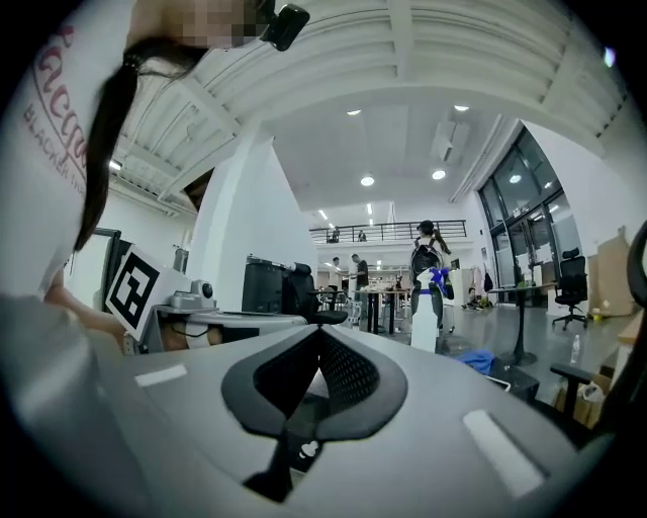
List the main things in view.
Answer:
Black gripper, people, office chairs, desks, black-and-white marker, cardboard, windows, ceiling lights
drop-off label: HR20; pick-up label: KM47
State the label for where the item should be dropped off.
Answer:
HR20
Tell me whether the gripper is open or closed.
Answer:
The gripper looks closed, with its black fingers meeting at the tip.
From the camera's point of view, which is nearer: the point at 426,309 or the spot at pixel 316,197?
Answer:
The point at 426,309.
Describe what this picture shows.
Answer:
A fisheye view of a bright, high-ceilinged workspace with a black gripper in front, a person with a ponytail close by on the left, and other people, desks and office chairs farther back.
